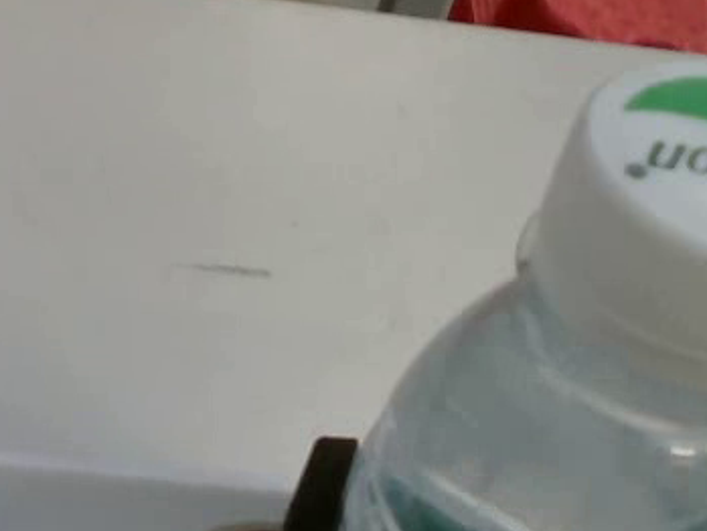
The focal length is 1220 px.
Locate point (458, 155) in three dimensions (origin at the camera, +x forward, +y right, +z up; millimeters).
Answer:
(482, 41, 43)

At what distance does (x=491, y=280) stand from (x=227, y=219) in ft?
0.313

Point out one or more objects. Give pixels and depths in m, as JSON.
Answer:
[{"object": "bottle", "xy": [610, 483], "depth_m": 0.145}]

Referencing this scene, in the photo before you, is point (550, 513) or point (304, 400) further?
point (304, 400)

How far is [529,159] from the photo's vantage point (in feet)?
1.611

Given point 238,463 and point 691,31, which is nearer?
point 238,463

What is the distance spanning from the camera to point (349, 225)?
0.439 m

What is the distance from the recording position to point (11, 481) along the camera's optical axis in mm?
247

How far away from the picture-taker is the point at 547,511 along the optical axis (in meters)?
0.146

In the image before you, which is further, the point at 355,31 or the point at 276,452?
the point at 355,31

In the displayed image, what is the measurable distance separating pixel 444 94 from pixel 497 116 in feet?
0.077

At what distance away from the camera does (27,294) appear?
1.251ft

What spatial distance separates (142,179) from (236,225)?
0.038 m

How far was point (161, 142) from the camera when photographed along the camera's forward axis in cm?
44.6

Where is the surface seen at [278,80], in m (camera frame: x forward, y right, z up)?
(0.489, -0.030, 0.074)

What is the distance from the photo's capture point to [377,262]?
1.409 ft

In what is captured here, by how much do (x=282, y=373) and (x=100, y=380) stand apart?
0.057 meters

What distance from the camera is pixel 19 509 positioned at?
0.254 meters
